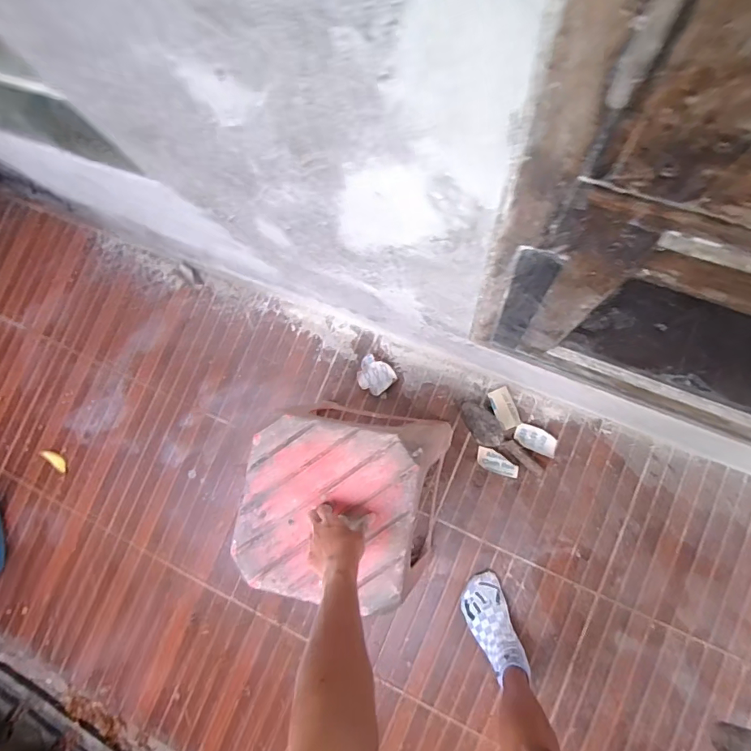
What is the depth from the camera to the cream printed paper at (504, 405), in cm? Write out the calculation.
Opposite edges: (495, 388), (513, 429)
True size across the line of sight ≈ 11.0 cm
Size in the image = √((513 - 495)² + (429 - 388)²) = 45 px
Focal length ≈ 460 px
Depth = focal length × true size / size in the image = 460 × 11.0 / 45 = 112.4 cm
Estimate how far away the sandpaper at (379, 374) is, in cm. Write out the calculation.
Opposite edges: (361, 359), (397, 380)
True size across the line of sight ≈ 10.8 cm
Size in the image = √((397 - 361)² + (380 - 359)²) = 42 px
Depth = focal length × true size / size in the image = 460 × 10.8 / 42 = 118.3 cm
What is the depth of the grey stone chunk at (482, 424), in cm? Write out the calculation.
Opposite edges: (465, 400), (497, 447)
True size across the line of sight ≈ 14.1 cm
Size in the image = √((497 - 465)² + (447 - 400)²) = 57 px
Depth = focal length × true size / size in the image = 460 × 14.1 / 57 = 113.8 cm
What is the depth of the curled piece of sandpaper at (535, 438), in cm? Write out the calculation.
Opposite edges: (514, 430), (556, 449)
True size across the line of sight ≈ 11.2 cm
Size in the image = √((556 - 514)² + (449 - 430)²) = 46 px
Depth = focal length × true size / size in the image = 460 × 11.2 / 46 = 112.0 cm
